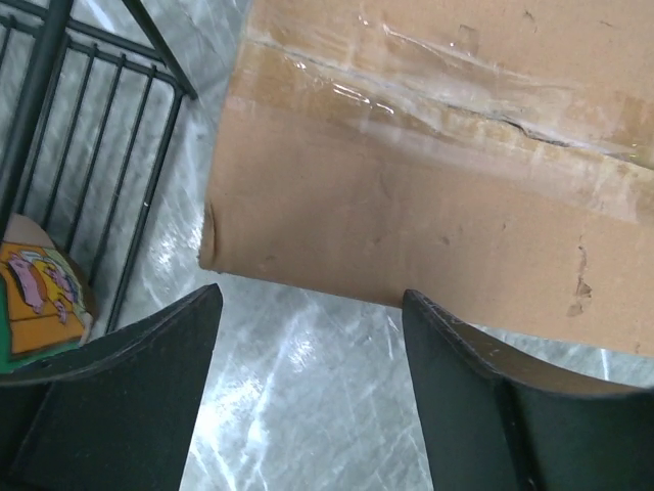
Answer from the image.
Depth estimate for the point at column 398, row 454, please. 0.275 metres.
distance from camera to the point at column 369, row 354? 0.264 metres.
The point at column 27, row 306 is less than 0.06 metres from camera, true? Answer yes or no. No.
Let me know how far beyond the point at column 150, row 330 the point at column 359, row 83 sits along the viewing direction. 0.065 metres.
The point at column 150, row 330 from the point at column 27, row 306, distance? 0.094 metres.
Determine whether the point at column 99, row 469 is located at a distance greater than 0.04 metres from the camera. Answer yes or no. Yes.
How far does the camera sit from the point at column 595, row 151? 0.179 metres.
